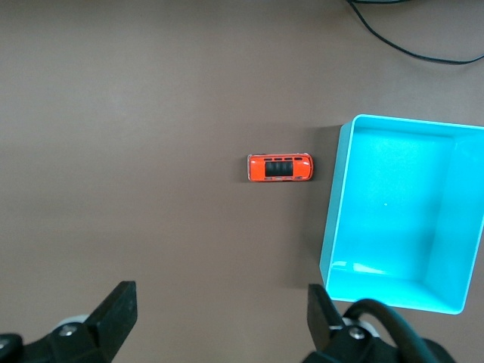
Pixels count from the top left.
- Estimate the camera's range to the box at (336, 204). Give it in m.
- 0.512 m
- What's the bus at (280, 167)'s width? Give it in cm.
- 5.0 cm
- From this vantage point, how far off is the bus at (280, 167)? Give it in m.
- 0.527 m
